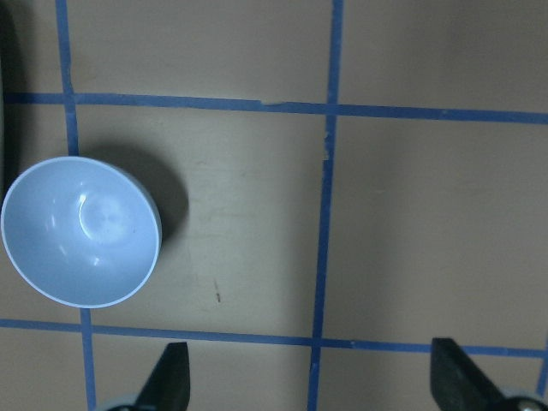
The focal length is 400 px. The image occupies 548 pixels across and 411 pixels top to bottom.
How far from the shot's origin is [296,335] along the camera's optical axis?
1.362 ft

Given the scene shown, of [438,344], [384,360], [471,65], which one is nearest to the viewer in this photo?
[438,344]

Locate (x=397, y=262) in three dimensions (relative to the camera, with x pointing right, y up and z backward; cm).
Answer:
(12.0, -5.5, -39.3)

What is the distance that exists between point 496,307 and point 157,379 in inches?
15.23

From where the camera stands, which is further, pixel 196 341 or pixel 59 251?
pixel 196 341

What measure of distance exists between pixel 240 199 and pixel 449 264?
0.215 metres

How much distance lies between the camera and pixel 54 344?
42.7cm

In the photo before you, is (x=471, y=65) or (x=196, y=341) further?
(x=196, y=341)

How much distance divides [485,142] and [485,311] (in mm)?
171

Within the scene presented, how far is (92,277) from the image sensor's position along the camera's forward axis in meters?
0.380

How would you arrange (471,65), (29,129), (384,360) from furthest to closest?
1. (384,360)
2. (29,129)
3. (471,65)

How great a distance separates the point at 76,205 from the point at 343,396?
0.341m

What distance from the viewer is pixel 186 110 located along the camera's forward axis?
14.32 inches

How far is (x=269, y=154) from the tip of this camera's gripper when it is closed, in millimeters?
237

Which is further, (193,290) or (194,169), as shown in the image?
(193,290)

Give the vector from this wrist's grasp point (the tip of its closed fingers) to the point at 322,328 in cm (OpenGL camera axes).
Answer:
(3.5, -6.9, -25.2)

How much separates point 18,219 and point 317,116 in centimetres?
28.2

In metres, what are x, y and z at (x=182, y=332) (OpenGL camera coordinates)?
(-0.098, -0.132, -0.419)

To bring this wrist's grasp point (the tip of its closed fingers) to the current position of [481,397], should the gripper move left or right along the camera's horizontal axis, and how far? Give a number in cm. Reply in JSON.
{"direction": "right", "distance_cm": 4.5}

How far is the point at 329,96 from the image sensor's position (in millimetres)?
358

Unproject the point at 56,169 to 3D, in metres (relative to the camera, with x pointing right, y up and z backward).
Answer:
(-0.192, 0.033, -0.345)

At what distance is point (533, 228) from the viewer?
0.381 m

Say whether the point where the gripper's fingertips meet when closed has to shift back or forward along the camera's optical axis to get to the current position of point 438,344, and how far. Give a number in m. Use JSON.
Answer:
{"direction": "back", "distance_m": 0.021}

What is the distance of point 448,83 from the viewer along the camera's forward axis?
352 millimetres

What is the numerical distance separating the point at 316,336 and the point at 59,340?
0.903 ft

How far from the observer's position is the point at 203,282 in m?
0.404

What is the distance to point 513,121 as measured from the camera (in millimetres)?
358
